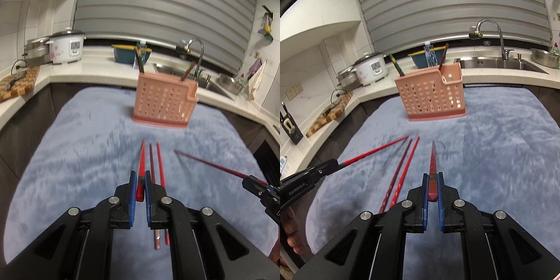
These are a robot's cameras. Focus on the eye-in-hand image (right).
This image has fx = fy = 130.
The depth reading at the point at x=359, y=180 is 28.9 centimeters.
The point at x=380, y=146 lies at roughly 36.0 centimeters from the camera.
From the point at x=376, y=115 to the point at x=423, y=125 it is 26.6 centimeters.
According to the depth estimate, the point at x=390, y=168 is 29.2 centimeters from the camera.
